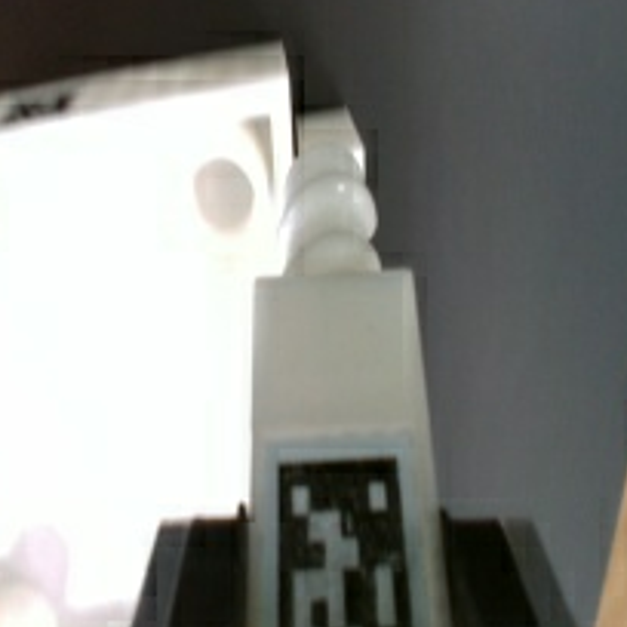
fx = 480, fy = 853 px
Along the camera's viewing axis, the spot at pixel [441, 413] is 22.2 cm out.
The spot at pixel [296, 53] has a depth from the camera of 17.9 cm.
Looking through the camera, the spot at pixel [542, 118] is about 19.5 cm away.
